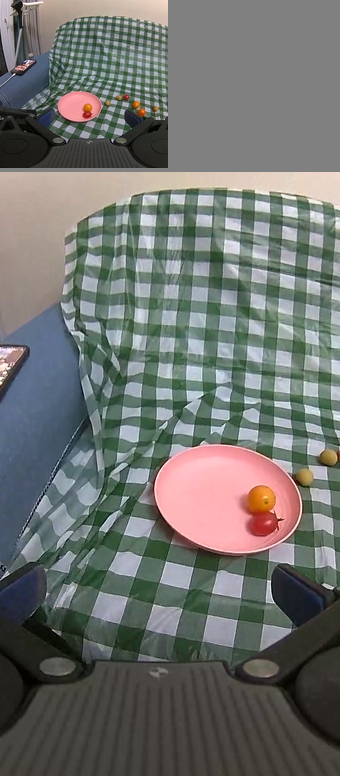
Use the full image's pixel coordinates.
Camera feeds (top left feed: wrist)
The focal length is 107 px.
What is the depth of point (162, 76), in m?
0.588
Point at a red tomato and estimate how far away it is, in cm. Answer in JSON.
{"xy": [87, 114], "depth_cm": 42.5}
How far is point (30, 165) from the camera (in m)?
0.032
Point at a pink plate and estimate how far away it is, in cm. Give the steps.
Pixel: (71, 104)
Opposite edges: (57, 108), (101, 104)
Apparent span = √((101 - 57)² + (108 - 104)²) = 44 px
Actual span ≈ 19.8 cm
Depth = focal length · actual span / apparent span = 107 · 19.8 / 44 = 48.1 cm
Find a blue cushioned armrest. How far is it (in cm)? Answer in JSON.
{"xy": [19, 87], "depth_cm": 39.4}
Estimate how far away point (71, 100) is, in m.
0.518
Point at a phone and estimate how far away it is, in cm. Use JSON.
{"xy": [23, 67], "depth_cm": 46.4}
